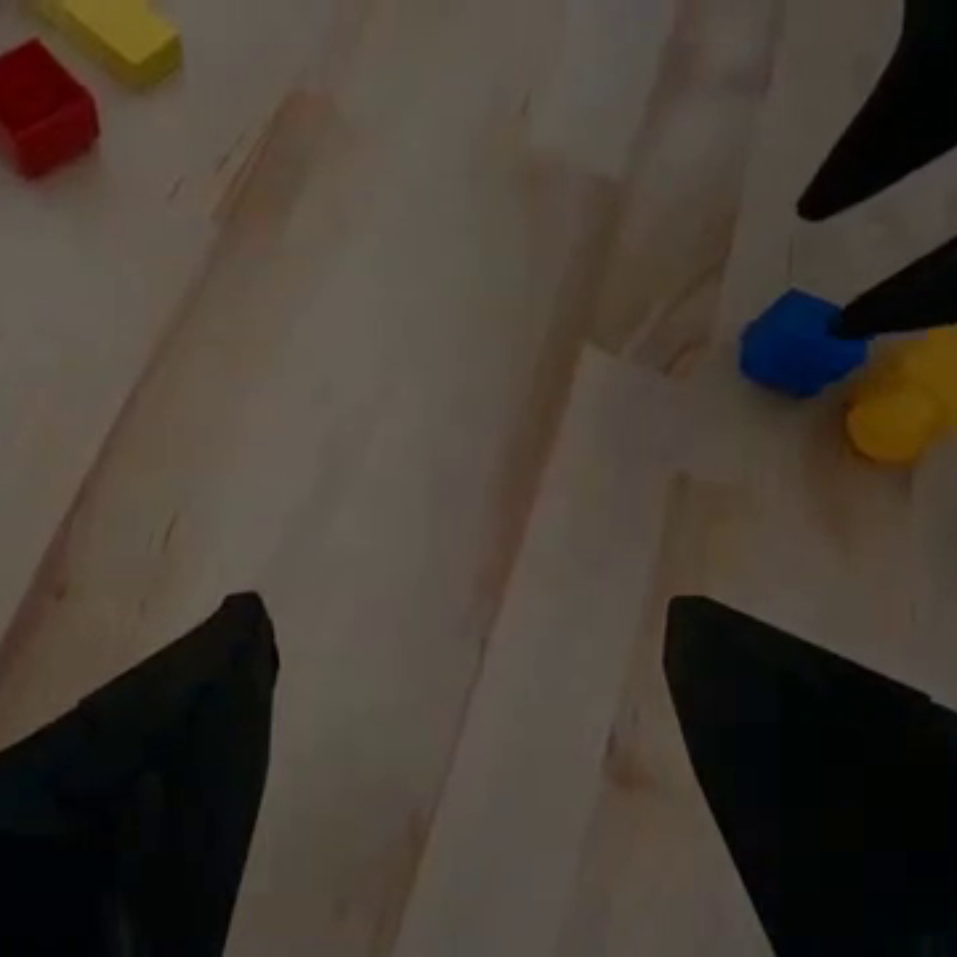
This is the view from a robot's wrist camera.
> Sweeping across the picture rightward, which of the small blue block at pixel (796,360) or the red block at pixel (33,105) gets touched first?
the red block
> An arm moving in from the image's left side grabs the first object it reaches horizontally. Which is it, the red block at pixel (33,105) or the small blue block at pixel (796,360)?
the red block
